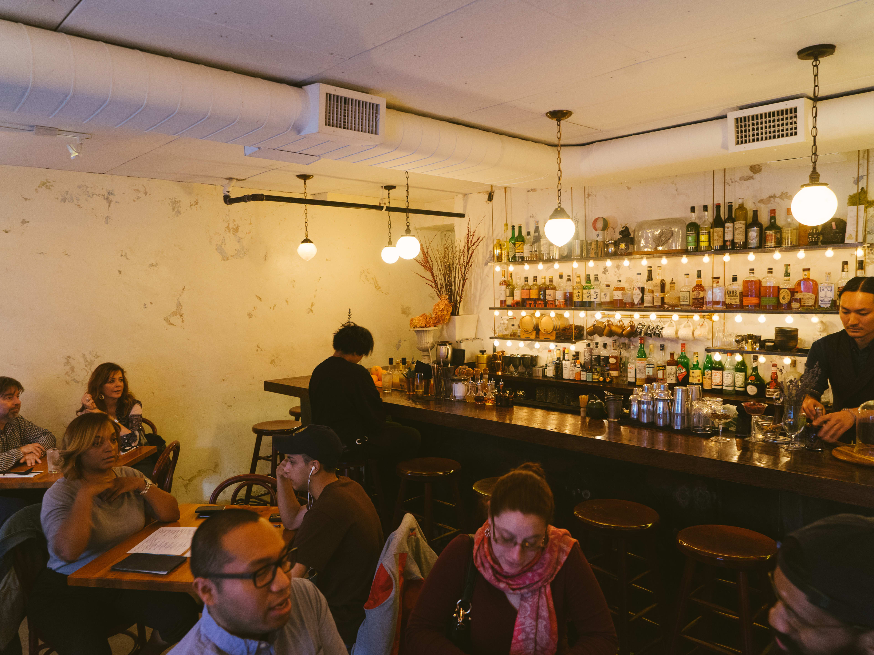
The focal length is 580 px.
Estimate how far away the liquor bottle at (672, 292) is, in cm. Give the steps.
Endpoints: (672, 279), (672, 308)
True size ≈ 23.7 cm
Apparent size = 308 − 279 = 29 px
Distance from the camera = focal length × true size ÷ apparent size = 580 × 23.7 ÷ 29 = 474.0 cm
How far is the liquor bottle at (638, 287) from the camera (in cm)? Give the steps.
Endpoints: (639, 272), (638, 307)
True size ≈ 30.6 cm
Apparent size = √((639 − 638)² + (307 − 272)²) = 35 px
Distance from the camera = focal length × true size ÷ apparent size = 580 × 30.6 ÷ 35 = 507.1 cm
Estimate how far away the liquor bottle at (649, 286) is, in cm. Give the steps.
Endpoints: (649, 265), (648, 307)
True size ≈ 36.0 cm
Apparent size = √((649 − 648)² + (307 − 265)²) = 42 px
Distance from the camera = focal length × true size ÷ apparent size = 580 × 36.0 ÷ 42 = 497.1 cm
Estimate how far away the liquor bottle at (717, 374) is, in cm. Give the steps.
Endpoints: (718, 351), (716, 392)
True size ≈ 32.2 cm
Apparent size = √((718 − 716)² + (392 − 351)²) = 41 px
Distance from the camera = focal length × true size ÷ apparent size = 580 × 32.2 ÷ 41 = 455.5 cm
